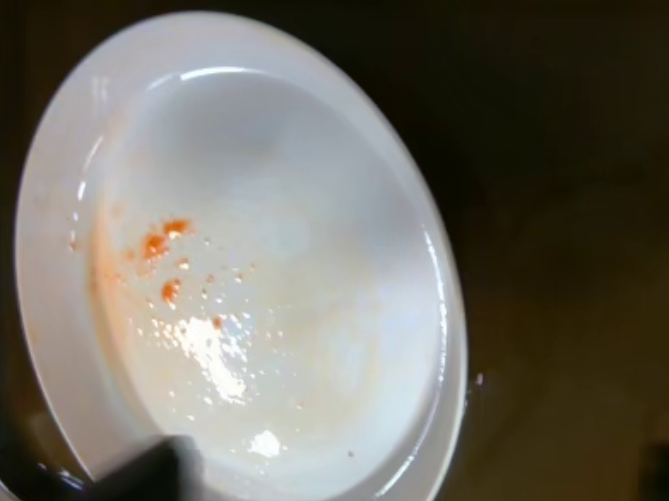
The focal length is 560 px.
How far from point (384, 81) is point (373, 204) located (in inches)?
1.47

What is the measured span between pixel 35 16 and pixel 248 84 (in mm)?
122

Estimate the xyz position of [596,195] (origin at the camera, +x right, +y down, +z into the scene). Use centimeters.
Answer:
(6.9, -1.5, 13.9)

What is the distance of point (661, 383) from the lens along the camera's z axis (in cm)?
13.5

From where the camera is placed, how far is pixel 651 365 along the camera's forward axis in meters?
0.136

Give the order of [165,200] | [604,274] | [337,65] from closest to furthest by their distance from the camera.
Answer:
[604,274] → [337,65] → [165,200]

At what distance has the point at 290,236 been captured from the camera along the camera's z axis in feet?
0.633

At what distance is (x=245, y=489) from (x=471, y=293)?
0.406ft

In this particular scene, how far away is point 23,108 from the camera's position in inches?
10.46

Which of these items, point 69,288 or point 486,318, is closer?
point 486,318

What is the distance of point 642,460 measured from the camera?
5.48 inches

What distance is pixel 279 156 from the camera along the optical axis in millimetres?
190

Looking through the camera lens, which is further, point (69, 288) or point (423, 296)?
point (69, 288)

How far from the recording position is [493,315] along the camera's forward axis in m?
0.158

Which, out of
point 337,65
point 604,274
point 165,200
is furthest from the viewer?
point 165,200

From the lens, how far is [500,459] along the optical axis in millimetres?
162

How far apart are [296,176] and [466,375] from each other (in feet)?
0.277

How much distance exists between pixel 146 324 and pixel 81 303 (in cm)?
3.2

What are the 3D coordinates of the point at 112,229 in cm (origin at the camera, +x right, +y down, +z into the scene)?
(-8.8, -0.8, 23.7)

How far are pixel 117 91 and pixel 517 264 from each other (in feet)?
0.518

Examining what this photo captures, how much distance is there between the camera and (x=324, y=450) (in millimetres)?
197

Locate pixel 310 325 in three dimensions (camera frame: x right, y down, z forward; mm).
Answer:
(-7, 26, 193)
